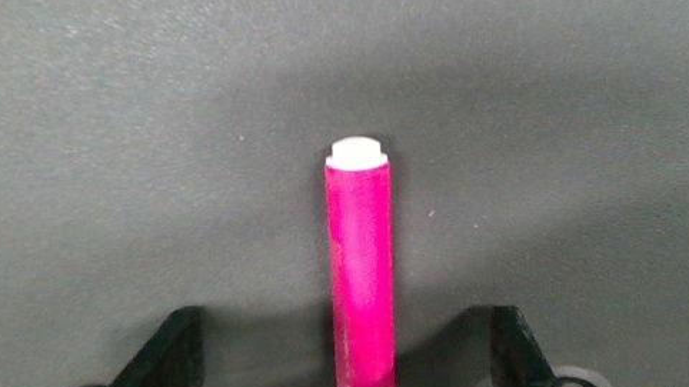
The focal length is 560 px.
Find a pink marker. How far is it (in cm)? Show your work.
Position in the image: (360, 292)
Edges: (331, 308), (393, 306)
Size in the image = √((393 - 331)² + (308 - 306)²) = 62 px
Actual size ≈ 1.6 cm
Distance from the camera = focal length · actual size / size in the image = 560 · 1.6 / 62 = 14.5 cm
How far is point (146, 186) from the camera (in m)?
0.140
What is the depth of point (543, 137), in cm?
14.3
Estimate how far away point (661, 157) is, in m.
0.146
